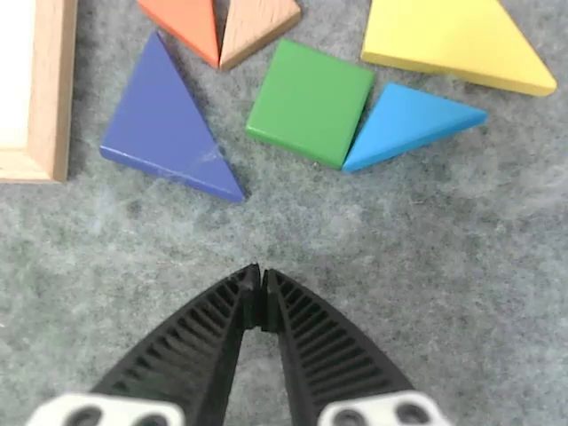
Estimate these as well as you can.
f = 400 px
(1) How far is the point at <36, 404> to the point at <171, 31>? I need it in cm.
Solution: The distance is about 12.9 cm.
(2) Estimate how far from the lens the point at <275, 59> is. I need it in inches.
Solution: Roughly 5.2 in from the viewpoint.
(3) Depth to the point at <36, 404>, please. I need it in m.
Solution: It's 0.126 m away.
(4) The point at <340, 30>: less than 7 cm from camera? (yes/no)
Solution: No.
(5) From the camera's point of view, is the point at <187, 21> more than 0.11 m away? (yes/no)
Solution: Yes.
